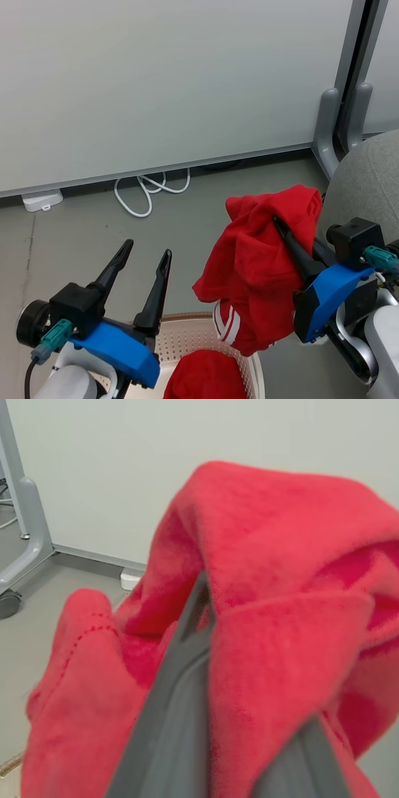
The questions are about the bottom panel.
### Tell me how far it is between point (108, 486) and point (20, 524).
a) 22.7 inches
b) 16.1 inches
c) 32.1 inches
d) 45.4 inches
b) 16.1 inches

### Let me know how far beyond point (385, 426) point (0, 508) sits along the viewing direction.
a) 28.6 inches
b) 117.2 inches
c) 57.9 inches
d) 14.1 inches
a) 28.6 inches

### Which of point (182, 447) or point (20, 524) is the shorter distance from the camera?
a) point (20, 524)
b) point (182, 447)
b) point (182, 447)

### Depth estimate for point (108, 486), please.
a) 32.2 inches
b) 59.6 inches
a) 32.2 inches

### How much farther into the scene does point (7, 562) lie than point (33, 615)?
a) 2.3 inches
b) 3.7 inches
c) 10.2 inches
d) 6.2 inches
d) 6.2 inches

